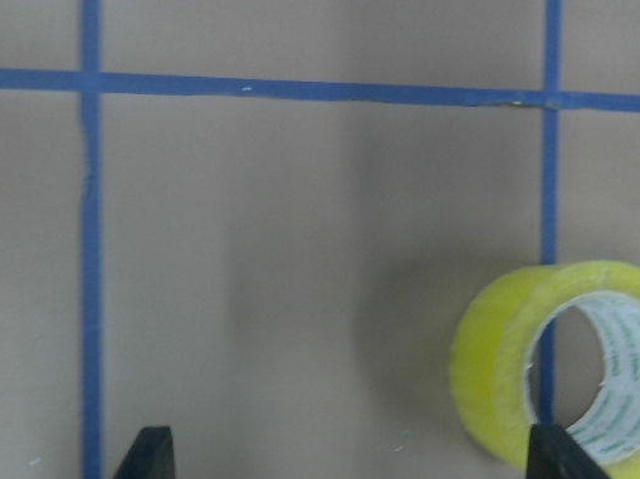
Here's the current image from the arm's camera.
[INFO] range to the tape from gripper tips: 0.20 metres.
